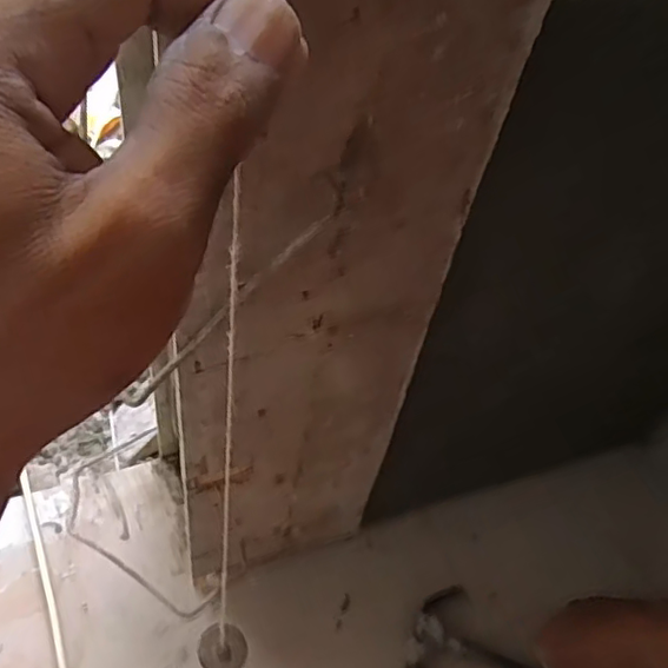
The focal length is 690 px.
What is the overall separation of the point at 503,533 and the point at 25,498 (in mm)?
502

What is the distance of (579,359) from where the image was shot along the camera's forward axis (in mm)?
757

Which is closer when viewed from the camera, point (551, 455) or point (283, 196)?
point (283, 196)

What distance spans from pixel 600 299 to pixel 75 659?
2.021 feet

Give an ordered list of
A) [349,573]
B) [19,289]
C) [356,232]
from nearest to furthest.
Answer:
[19,289] → [356,232] → [349,573]

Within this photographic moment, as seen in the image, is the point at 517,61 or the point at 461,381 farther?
the point at 461,381

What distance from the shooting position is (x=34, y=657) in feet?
2.028

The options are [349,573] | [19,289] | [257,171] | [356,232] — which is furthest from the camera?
[349,573]

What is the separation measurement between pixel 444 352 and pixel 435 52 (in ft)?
1.605

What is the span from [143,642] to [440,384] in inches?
15.31

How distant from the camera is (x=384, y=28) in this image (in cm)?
27.4

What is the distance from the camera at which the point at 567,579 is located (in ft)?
2.470

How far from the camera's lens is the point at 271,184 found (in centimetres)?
31.6

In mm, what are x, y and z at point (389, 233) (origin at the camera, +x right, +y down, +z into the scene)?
(29, -55, 375)

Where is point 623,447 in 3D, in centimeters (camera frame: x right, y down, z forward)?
(30.6, 11.8, 76.5)

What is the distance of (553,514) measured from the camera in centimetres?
76.9

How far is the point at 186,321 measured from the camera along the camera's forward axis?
1.223ft

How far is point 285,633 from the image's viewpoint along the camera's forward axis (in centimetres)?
65.7

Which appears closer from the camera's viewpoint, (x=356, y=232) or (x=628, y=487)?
(x=356, y=232)

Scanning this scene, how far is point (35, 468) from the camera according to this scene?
2.564ft

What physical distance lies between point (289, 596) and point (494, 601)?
0.683 feet

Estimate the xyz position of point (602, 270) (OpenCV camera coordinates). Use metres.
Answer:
(0.272, -0.066, 0.722)

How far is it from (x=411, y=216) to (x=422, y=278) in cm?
5.3
